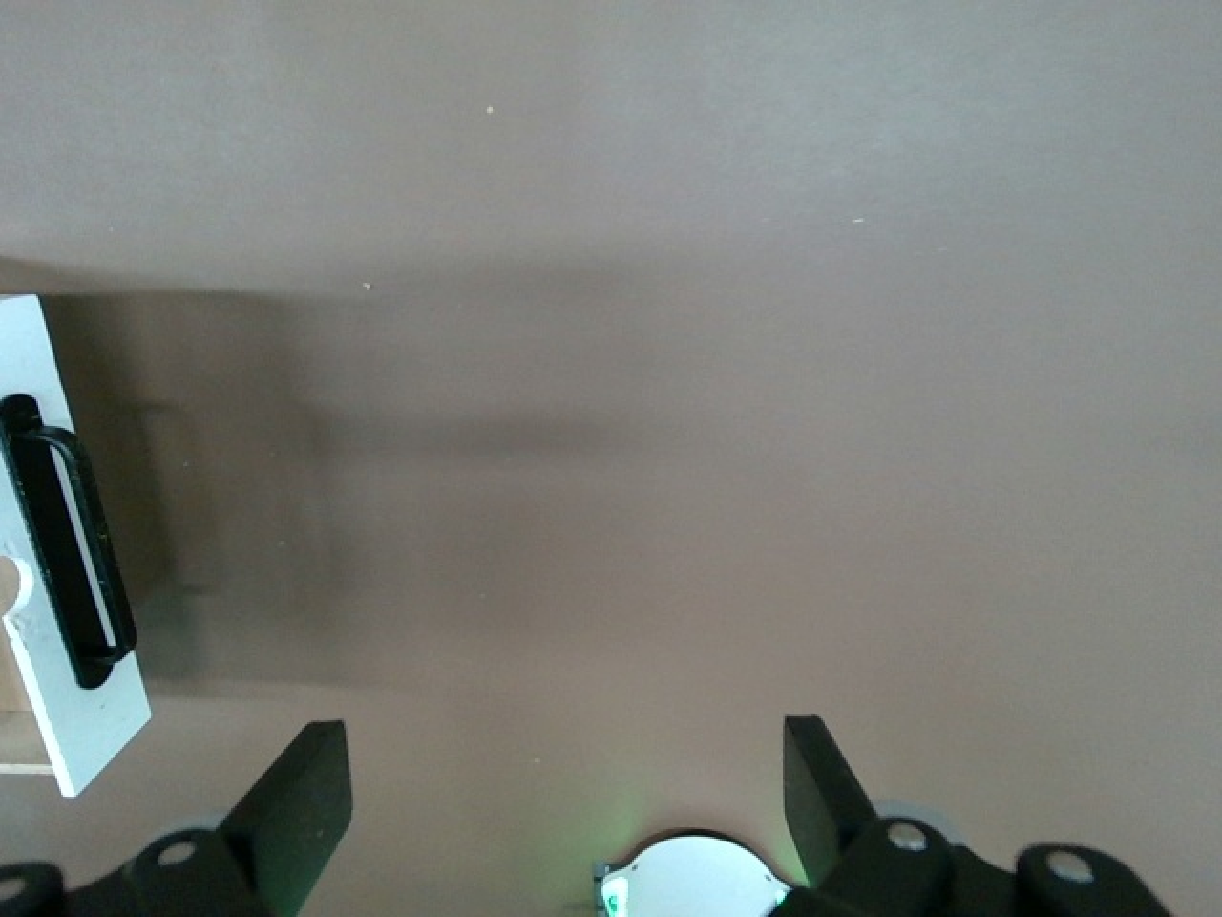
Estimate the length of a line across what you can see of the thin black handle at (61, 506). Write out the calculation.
Real span: about 18.9 cm
Opposite edges: (26, 397), (113, 666)
Span in the image = sqrt((113 - 26)^2 + (666 - 397)^2) = 283 px
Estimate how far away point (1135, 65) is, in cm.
44.1
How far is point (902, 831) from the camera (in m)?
0.105
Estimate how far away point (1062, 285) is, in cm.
48.9
